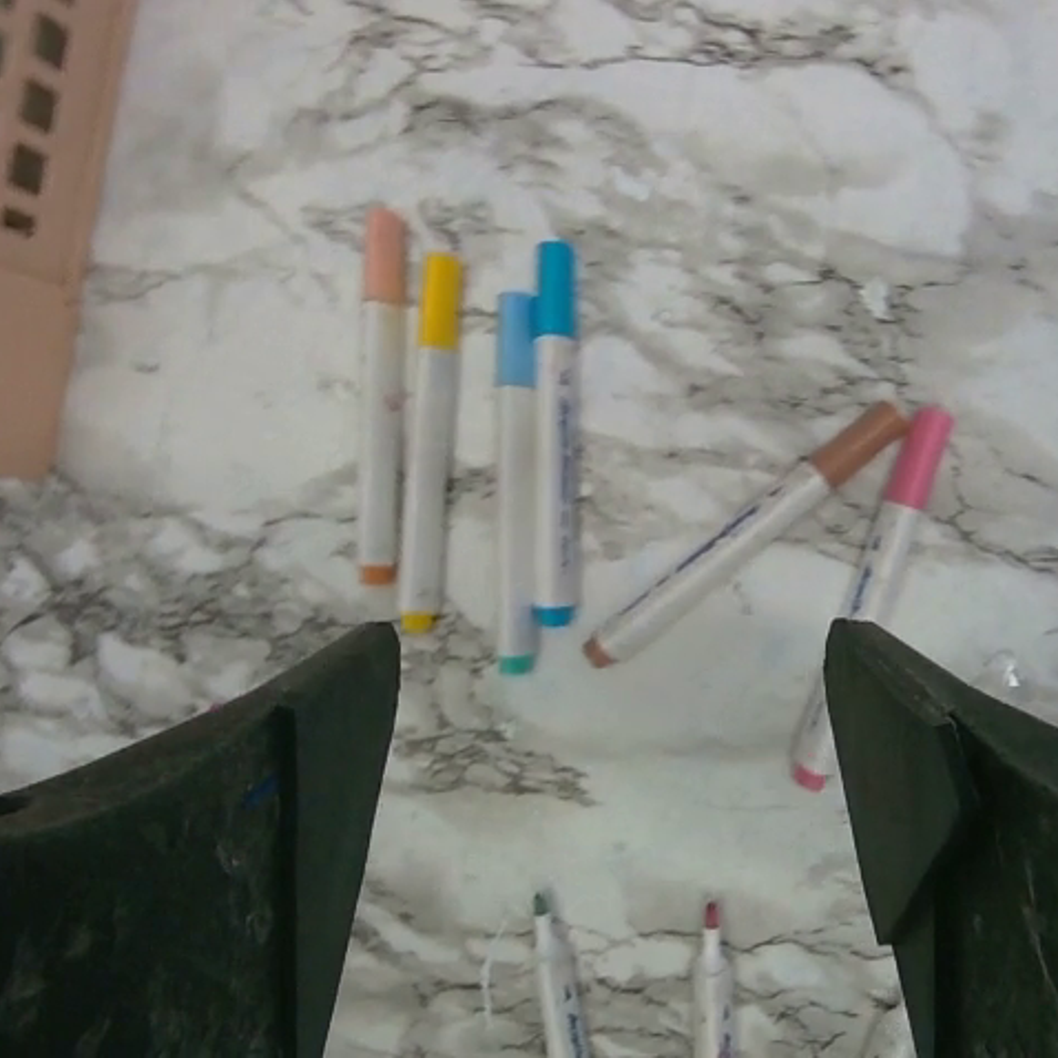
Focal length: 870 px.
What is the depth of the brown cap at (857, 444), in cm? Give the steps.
Physical size ≈ 3.0 cm
Edge pixels: (821, 473), (898, 412)
Apparent size = √((898 - 821)² + (473 - 412)²) = 98 px
Depth = focal length × physical size / apparent size = 870 × 3.0 / 98 = 26.6 cm
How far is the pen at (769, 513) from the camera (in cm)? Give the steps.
Physical size ≈ 12.2 cm
Edge pixels: (592, 660), (896, 410)
Apparent size = √((896 - 592)² + (660 - 410)²) = 394 px
Depth = focal length × physical size / apparent size = 870 × 12.2 / 394 = 26.9 cm
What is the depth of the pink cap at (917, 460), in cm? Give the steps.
Physical size ≈ 3.0 cm
Edge pixels: (903, 504), (936, 407)
Apparent size = √((936 - 903)² + (504 - 407)²) = 102 px
Depth = focal length × physical size / apparent size = 870 × 3.0 / 102 = 25.6 cm
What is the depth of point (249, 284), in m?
0.297
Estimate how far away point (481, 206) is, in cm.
28.7
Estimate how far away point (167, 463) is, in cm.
30.3
